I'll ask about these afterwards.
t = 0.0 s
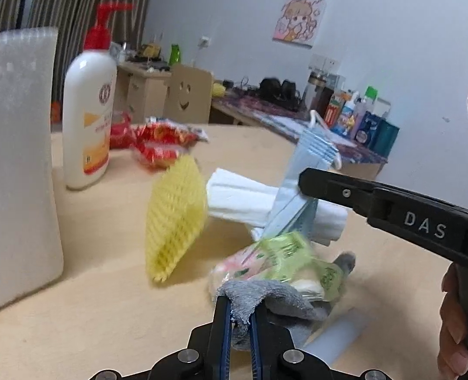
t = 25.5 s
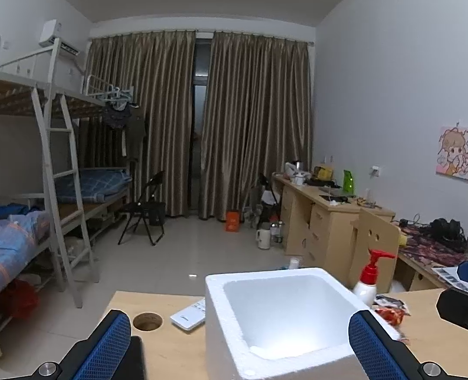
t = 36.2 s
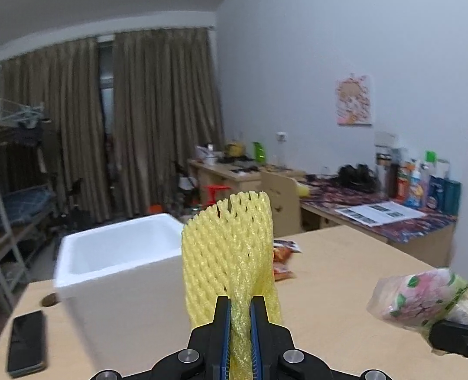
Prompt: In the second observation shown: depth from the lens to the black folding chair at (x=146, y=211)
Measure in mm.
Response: 2925

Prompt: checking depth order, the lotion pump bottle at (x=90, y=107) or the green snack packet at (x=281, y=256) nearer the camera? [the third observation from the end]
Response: green snack packet

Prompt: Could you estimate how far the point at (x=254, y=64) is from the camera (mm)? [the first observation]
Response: 1531

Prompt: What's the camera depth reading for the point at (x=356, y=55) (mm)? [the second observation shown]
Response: 2352

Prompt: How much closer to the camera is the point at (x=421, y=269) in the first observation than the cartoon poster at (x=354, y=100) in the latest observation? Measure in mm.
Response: 1144

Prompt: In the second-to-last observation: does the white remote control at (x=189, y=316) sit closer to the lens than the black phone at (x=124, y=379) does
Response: no

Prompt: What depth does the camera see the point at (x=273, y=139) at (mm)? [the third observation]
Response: 2459

